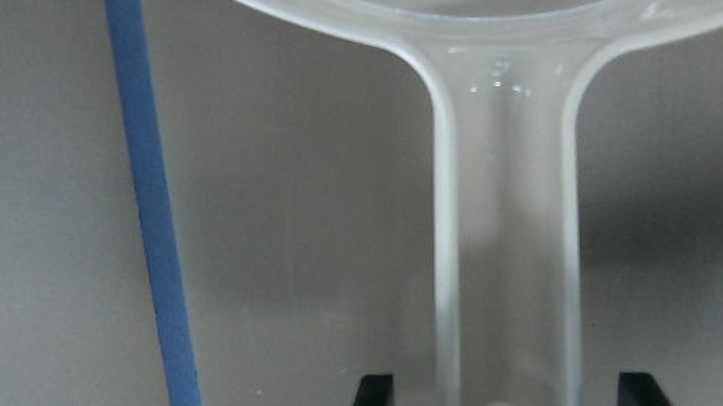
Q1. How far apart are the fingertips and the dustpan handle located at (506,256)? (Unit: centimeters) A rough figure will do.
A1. roughly 3cm

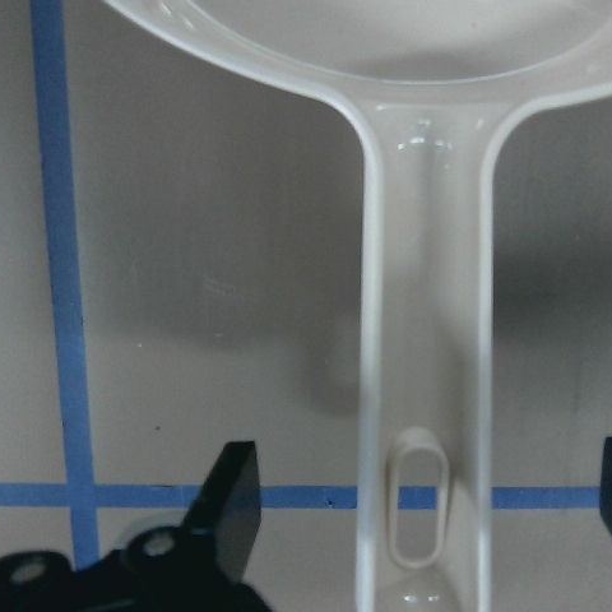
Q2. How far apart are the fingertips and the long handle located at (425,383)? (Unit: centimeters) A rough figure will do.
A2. roughly 4cm

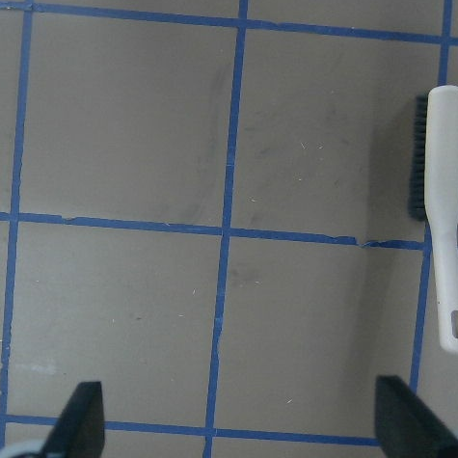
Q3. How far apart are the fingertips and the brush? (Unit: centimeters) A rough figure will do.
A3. roughly 40cm

